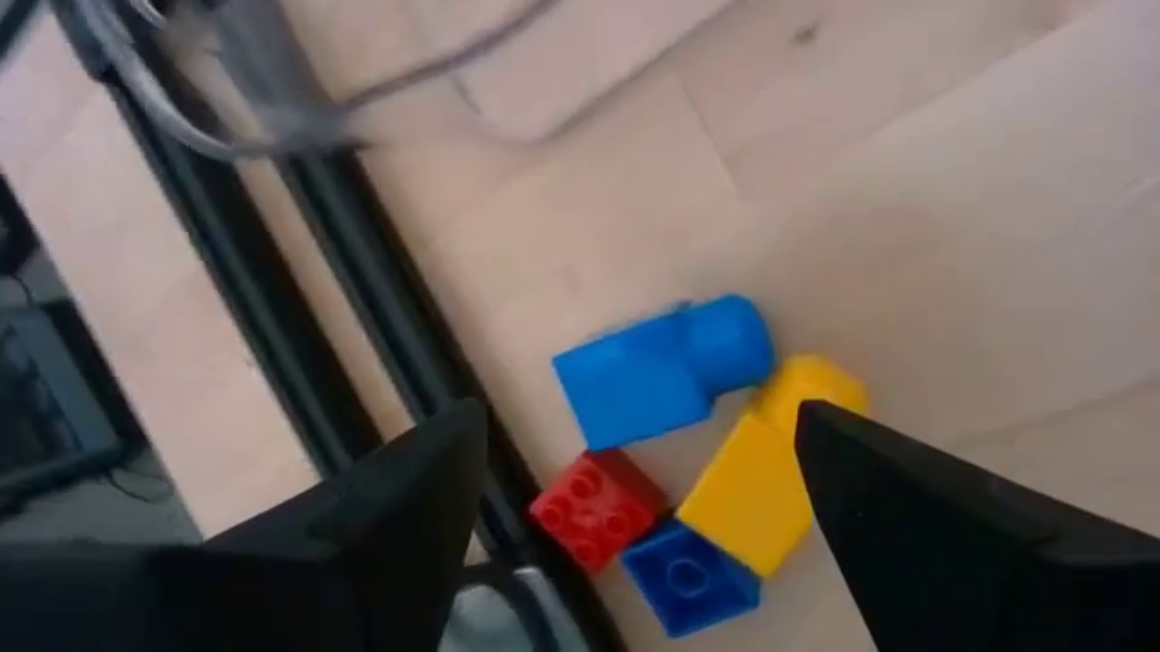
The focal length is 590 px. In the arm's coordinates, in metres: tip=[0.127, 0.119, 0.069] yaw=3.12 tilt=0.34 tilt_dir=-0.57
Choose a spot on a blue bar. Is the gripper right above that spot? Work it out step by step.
Blue bar: at (657, 370)
Spot straight below the gripper: (682, 366)
Error right in the image ≈ -0.007 m
Error up in the image ≈ -0.002 m
Image right, in the arm's axes = (cos(yaw), sin(yaw)) = (cos(3.12), sin(3.12)) = (-1.000, 0.022)
Image up, in the arm's axes = (-sin(yaw), cos(yaw)) = (-0.022, -1.000)
Move = error right * image right + error up * image up = -0.007 * (-1.000, 0.022) + (-0.002) * (-0.022, -1.000) = (0.007, 0.002) m
New position = tip + move = (0.127, 0.119) + (0.007, 0.002) = (0.134, 0.121) m
Length of the move = sqrt(0.007^2 + 0.002^2) = 0.007 m
Lined up (within 0.02 m)? 0.007 < 0.02, so yes
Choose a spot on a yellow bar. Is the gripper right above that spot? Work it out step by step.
Yellow bar: at (771, 475)
Spot straight below the gripper: (682, 366)
Error right in the image ≈ 0.025 m
Error up in the image ≈ -0.029 m
Image right, in the arm's axes = (cos(yaw), sin(yaw)) = (cos(3.12), sin(3.12)) = (-1.000, 0.022)
Image up, in the arm's axes = (-sin(yaw), cos(yaw)) = (-0.022, -1.000)
Move = error right * image right + error up * image up = 0.025 * (-1.000, 0.022) + (-0.029) * (-0.022, -1.000) = (-0.024, 0.030) m
New position = tip + move = (0.127, 0.119) + (-0.024, 0.030) = (0.103, 0.149) m
Length of the move = sqrt((-0.024)^2 + 0.030^2) = 0.038 m
Lined up (within 0.02 m)? 0.038 >= 0.02, so no
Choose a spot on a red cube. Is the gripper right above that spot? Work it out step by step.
Red cube: at (593, 508)
Spot straight below the gripper: (682, 366)
Error right in the image ≈ -0.029 m
Error up in the image ≈ -0.052 m
Image right, in the arm's axes = (cos(yaw), sin(yaw)) = (cos(3.12), sin(3.12)) = (-1.000, 0.022)
Image up, in the arm's axes = (-sin(yaw), cos(yaw)) = (-0.022, -1.000)
Move = error right * image right + error up * image up = -0.029 * (-1.000, 0.022) + (-0.052) * (-0.022, -1.000) = (0.030, 0.051) m
New position = tip + move = (0.127, 0.119) + (0.030, 0.051) = (0.157, 0.170) m
Length of the move = sqrt(0.030^2 + 0.051^2) = 0.059 m
Lined up (within 0.02 m)? 0.059 >= 0.02, so no
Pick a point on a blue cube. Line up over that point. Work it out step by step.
Blue cube: at (687, 578)
Spot straight below the gripper: (682, 366)
Error right in the image ≈ 0.002 m
Error up in the image ≈ -0.069 m
Image right, in the arm's axes = (cos(yaw), sin(yaw)) = (cos(3.12), sin(3.12)) = (-1.000, 0.022)
Image up, in the arm's axes = (-sin(yaw), cos(yaw)) = (-0.022, -1.000)
Move = error right * image right + error up * image up = 0.002 * (-1.000, 0.022) + (-0.069) * (-0.022, -1.000) = (0.000, 0.069) m
New position = tip + move = (0.127, 0.119) + (0.000, 0.069) = (0.127, 0.188) m
Length of the move = sqrt(0.000^2 + 0.069^2) = 0.069 m
Lined up to begin with (within 0.02 m)? 0.069 >= 0.02, so no
